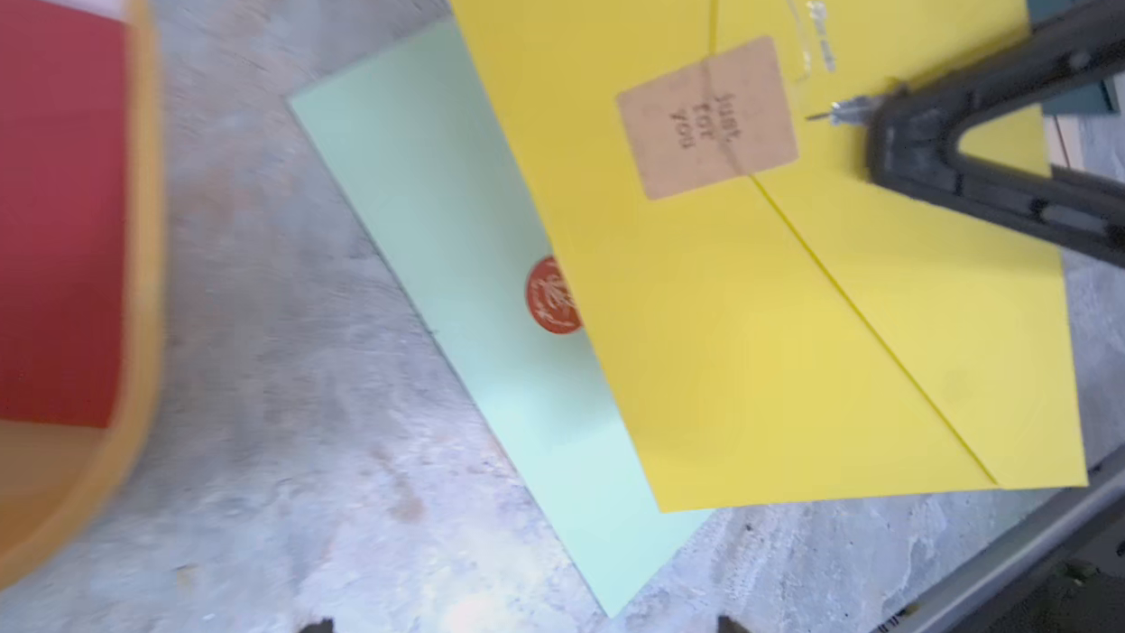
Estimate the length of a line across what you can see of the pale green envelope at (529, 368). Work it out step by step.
Real size: about 21.7 cm
Edge pixels: (369, 58), (642, 585)
Size in the image = sqrt((642 - 369)^2 + (585 - 58)^2) = 594 px
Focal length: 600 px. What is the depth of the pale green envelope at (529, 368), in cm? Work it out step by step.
Distance = focal length * real size / size in the image = 600 * 21.7 / 594 = 21.9 cm
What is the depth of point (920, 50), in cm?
12.6
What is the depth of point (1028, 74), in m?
0.119
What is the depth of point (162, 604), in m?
0.186
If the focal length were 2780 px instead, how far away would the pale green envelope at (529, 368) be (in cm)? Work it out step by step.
Distance = focal length * real size / size in the image = 2780 * 21.7 / 594 = 101.6 cm
